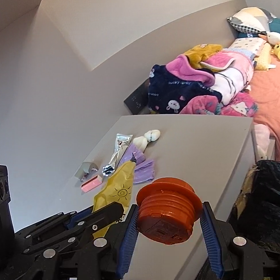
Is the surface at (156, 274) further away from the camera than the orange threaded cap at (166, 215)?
Yes

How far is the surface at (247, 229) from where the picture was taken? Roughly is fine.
367mm

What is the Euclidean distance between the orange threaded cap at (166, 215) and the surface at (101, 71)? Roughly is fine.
635mm

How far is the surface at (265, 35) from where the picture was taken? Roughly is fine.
1066mm

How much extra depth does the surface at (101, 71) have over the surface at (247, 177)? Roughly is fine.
299mm

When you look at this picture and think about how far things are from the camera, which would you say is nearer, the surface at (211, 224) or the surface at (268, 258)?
The surface at (268, 258)

